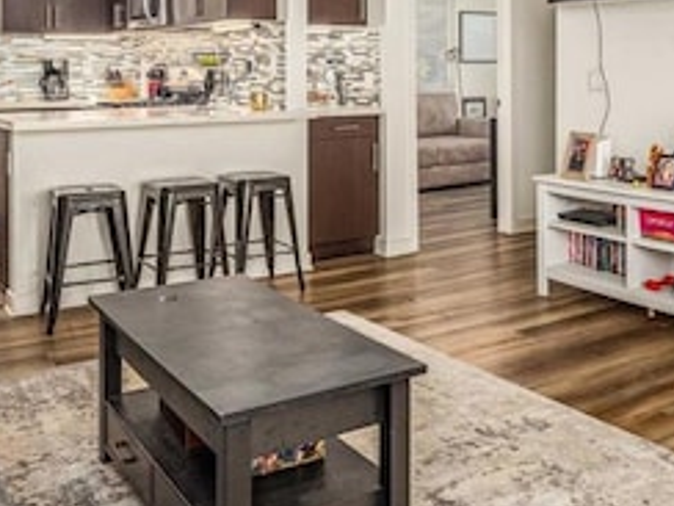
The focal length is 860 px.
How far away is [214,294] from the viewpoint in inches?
106

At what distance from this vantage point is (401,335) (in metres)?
4.06

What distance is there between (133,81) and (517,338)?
4.74m

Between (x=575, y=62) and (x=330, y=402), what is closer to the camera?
(x=330, y=402)

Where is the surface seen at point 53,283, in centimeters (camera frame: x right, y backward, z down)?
(-131, -421, 12)

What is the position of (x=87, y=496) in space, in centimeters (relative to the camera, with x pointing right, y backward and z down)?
(-69, -260, 67)

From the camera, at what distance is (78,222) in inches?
182

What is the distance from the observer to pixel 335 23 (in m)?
5.52

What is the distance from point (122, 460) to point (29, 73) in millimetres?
5604

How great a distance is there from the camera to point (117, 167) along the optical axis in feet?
15.3

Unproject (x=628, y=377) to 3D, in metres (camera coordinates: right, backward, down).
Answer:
(1.18, -3.45, 0.49)

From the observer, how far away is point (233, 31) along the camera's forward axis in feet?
19.3

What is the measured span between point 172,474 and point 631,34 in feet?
11.4

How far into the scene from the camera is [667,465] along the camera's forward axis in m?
2.67

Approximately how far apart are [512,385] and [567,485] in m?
0.81

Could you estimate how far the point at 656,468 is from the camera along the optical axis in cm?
265

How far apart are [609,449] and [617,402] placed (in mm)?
455

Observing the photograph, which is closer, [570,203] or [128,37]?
[570,203]

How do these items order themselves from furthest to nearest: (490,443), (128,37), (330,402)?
1. (128,37)
2. (490,443)
3. (330,402)

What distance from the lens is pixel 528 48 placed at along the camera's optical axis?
20.6 ft

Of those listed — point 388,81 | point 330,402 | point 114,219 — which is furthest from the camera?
point 388,81

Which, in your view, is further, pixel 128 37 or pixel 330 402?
pixel 128 37

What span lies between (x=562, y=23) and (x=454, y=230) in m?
2.06
